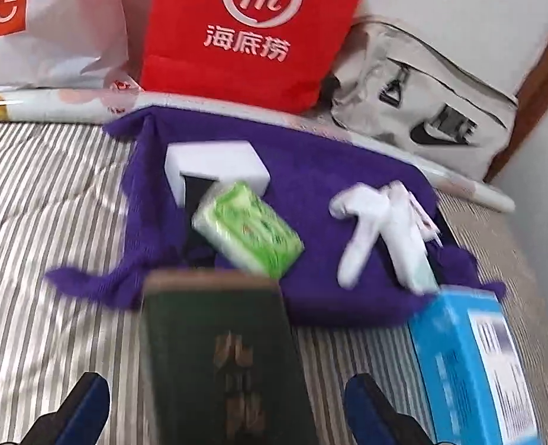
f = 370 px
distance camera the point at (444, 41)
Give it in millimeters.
Roughly 541 mm
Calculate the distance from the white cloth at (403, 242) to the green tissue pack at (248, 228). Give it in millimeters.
Roughly 126 mm
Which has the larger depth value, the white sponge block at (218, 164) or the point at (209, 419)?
The white sponge block at (218, 164)
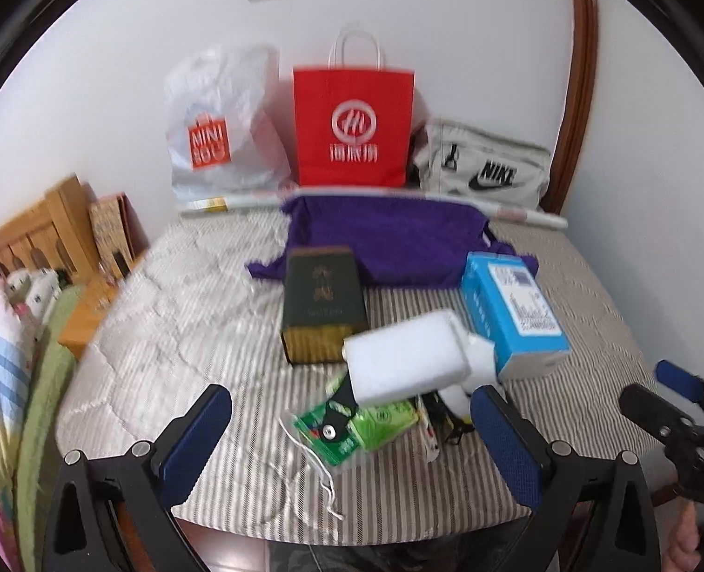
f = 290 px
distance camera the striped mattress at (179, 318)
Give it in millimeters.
Roughly 325 mm
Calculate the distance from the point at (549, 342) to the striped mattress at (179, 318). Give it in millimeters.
Roughly 441 mm
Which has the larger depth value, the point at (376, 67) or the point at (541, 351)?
The point at (376, 67)
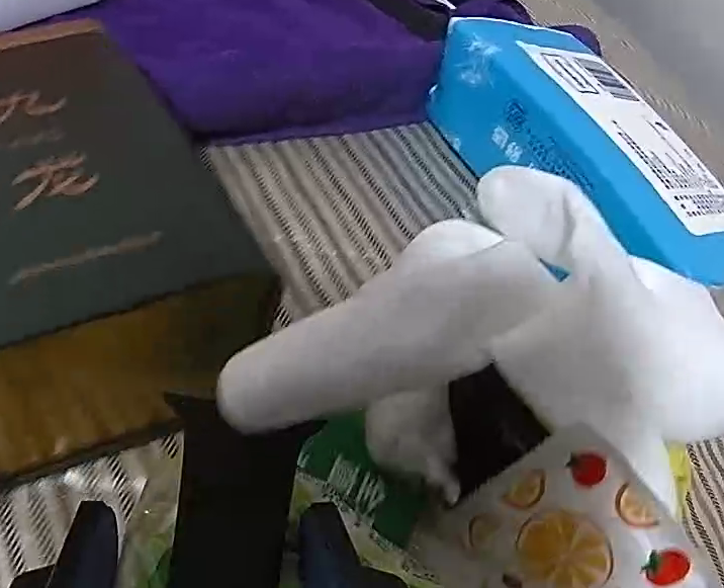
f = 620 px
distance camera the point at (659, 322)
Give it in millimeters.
Roughly 137 mm
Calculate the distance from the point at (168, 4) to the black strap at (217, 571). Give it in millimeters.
Roughly 305 mm
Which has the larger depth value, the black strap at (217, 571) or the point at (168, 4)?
The point at (168, 4)
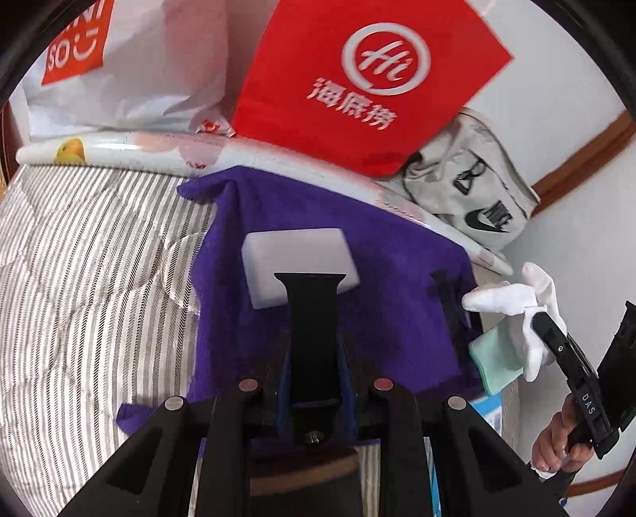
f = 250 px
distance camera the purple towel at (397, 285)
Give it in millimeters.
Roughly 260 mm
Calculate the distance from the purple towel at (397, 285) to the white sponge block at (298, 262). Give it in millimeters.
Roughly 137 mm
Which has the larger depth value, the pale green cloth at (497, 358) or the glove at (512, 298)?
The pale green cloth
